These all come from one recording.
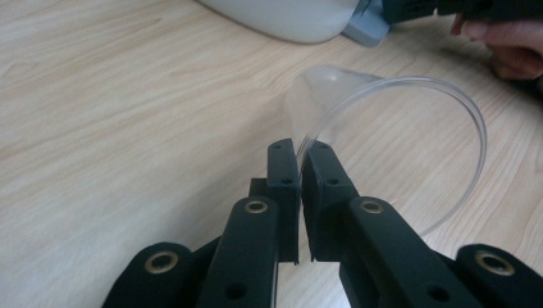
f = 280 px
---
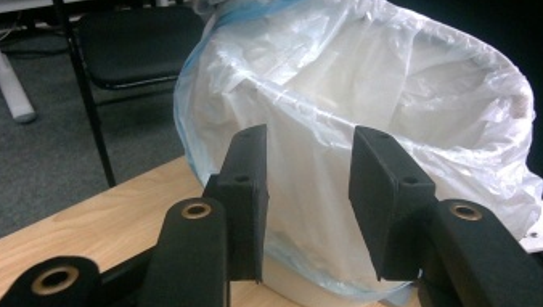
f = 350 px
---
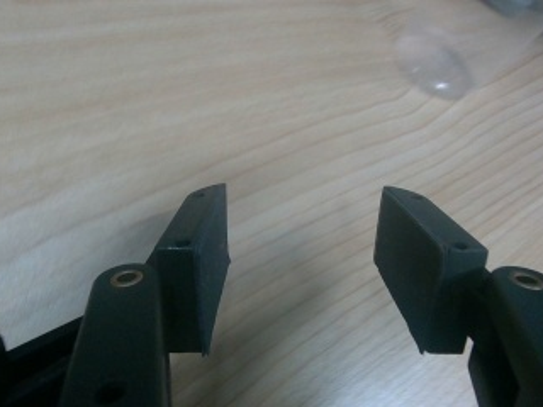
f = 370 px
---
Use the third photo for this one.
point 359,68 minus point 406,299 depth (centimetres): 9.1
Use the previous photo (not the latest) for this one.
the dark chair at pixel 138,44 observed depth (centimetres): 97.1
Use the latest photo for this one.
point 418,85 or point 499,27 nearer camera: point 418,85
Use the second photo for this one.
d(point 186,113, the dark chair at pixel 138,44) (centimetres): 82.3
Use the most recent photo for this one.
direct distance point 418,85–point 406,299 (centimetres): 13.4
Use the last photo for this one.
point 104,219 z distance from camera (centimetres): 11.4
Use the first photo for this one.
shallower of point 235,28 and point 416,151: point 416,151
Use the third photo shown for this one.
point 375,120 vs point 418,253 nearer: point 418,253
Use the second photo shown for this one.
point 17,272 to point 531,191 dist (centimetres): 43.1
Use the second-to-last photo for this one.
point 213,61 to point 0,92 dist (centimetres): 163.3
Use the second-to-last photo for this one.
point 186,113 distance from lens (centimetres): 26.1
